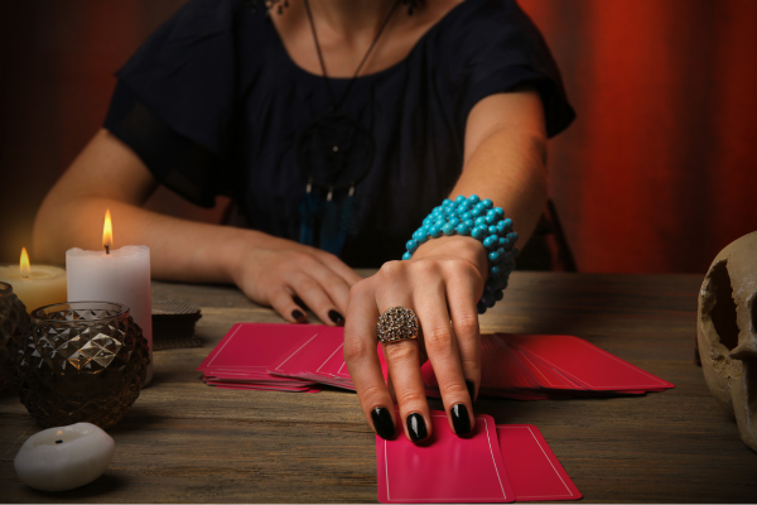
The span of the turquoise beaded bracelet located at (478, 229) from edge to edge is 3.1 inches.
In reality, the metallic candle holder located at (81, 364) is 3.4 inches wide.
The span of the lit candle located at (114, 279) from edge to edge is 2.6 inches.
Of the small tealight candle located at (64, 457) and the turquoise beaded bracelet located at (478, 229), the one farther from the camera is the turquoise beaded bracelet.
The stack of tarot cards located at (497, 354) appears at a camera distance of 26.8 inches.
